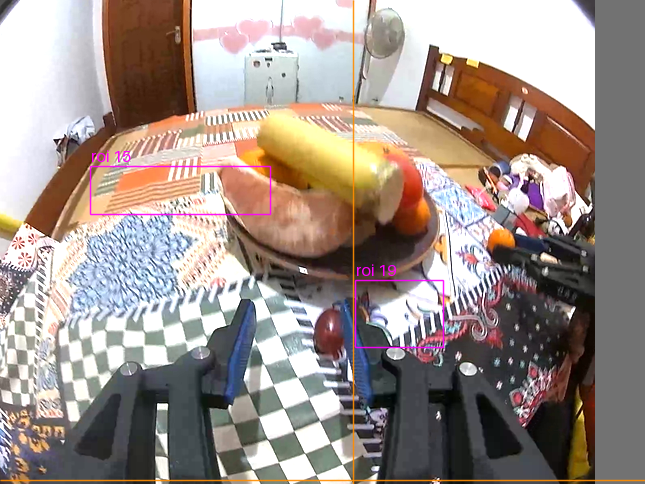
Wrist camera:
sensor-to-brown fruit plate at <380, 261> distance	171 millimeters
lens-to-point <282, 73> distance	1392 millimeters
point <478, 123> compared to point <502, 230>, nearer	point <502, 230>
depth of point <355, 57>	1731 millimeters
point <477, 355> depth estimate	131 millimeters
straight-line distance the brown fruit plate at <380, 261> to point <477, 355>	106 millimeters
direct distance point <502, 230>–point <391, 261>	153 millimeters
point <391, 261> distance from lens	170 millimeters
